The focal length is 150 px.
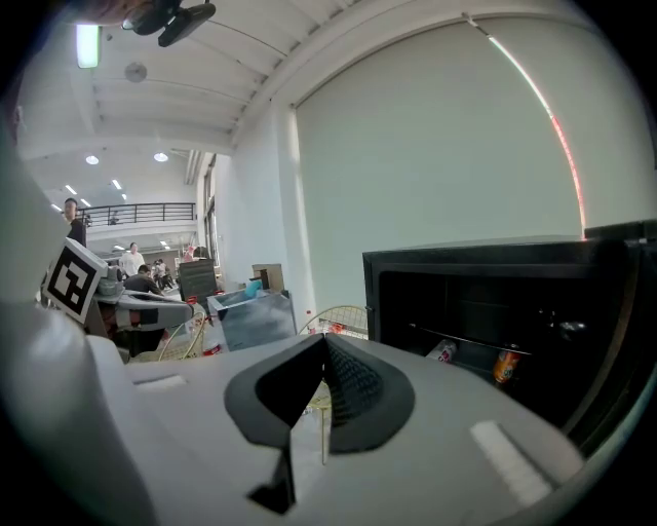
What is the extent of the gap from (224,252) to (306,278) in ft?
5.793

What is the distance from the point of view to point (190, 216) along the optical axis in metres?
4.128

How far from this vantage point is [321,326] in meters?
1.257

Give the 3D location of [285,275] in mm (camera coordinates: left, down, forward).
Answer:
(287, 138, 1179)

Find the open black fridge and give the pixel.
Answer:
(484,259)

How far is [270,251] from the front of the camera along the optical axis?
4.225 ft

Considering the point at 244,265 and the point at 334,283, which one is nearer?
the point at 334,283

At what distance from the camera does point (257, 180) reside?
1.353 meters

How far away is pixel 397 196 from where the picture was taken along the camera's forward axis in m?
0.765

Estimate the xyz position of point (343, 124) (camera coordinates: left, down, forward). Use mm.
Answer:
(-147, -957, 911)

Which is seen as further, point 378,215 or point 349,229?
point 349,229

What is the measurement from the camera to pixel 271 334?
39.35 inches

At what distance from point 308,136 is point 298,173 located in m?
0.342

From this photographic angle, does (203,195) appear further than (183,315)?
Yes

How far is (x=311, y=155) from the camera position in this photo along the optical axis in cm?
115.4

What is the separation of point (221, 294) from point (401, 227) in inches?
55.89

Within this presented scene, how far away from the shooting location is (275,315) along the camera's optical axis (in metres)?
1.040

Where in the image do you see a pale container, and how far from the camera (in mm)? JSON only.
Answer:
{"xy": [443, 350], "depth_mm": 358}

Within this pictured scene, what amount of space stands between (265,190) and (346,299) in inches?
44.82
